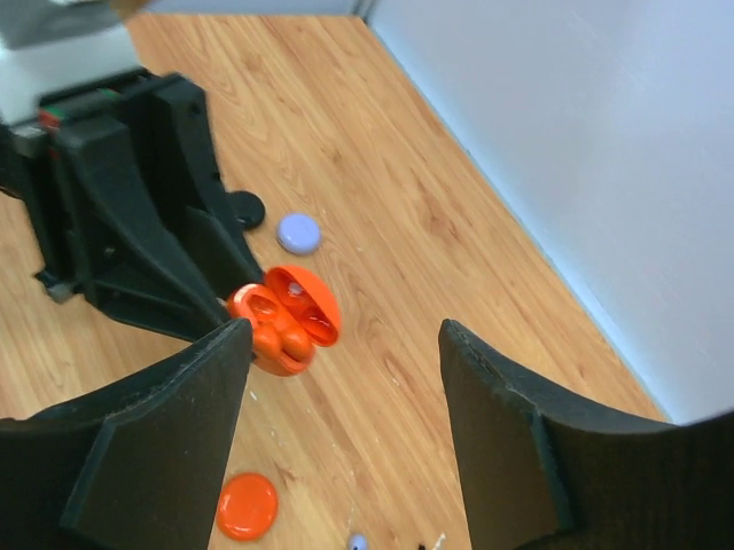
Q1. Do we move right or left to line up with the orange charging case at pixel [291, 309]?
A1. Left.

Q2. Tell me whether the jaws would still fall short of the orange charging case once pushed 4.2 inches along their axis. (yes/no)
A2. No.

